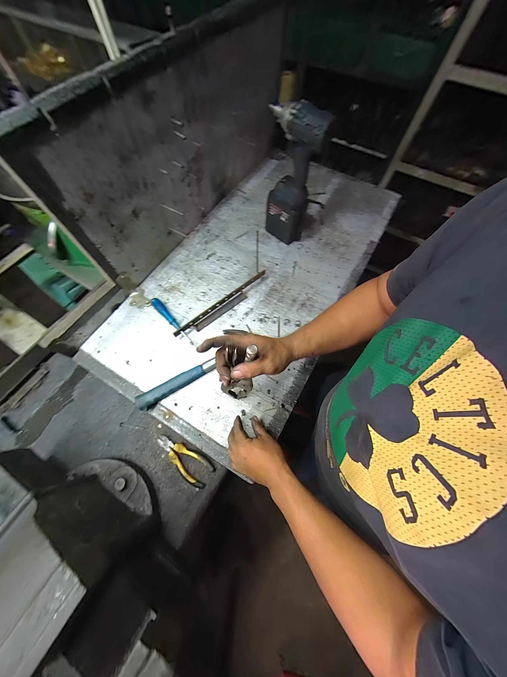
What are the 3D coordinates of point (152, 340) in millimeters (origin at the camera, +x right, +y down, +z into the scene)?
(-285, 5, 616)

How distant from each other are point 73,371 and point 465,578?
0.81m

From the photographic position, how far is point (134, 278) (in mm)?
651

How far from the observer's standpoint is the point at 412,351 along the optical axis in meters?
0.24

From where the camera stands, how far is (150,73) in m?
0.40

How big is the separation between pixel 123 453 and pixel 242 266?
0.62 metres

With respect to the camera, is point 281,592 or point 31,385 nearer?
point 31,385

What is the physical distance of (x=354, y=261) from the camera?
760 millimetres

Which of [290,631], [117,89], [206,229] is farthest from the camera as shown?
[290,631]

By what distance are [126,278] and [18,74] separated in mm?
766

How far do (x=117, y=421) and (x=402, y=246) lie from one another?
6.438 ft

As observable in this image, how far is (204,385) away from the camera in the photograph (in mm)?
576

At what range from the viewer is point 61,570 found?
25.6 cm

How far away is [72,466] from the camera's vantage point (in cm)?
52.4

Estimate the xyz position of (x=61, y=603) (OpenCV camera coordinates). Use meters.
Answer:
(-0.213, 0.294, 0.243)

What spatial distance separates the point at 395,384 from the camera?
25.7 centimetres

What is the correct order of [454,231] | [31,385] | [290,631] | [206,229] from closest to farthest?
[454,231] < [31,385] < [206,229] < [290,631]

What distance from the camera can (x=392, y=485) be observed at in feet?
0.71

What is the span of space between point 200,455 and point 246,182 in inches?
40.25

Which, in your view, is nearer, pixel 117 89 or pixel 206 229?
pixel 117 89

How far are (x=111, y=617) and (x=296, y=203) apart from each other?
3.009 feet

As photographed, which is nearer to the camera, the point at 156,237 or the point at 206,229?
the point at 156,237

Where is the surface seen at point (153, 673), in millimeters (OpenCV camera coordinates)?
(-102, 342, 223)
